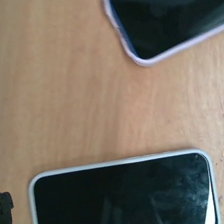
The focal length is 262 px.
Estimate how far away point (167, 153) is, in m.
0.220
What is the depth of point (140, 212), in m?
0.218
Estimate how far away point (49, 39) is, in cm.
22.3
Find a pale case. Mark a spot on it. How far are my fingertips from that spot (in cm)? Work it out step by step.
Where the fingertips would meet: at (135, 209), depth ≈ 9.5 cm
Pale case: at (121, 206), depth ≈ 21.7 cm
Ahead = object depth - fingertip depth = 21.7 - 9.5 = 12.2 cm
Right of the fingertips ≈ -1.0 cm
Down from the fingertips ≈ 4.0 cm
Straight-line distance = sqrt(ahead^2 + right^2 + down^2) = sqrt(12.2^2 + (-1.0)^2 + 4.0^2) = 12.9 cm
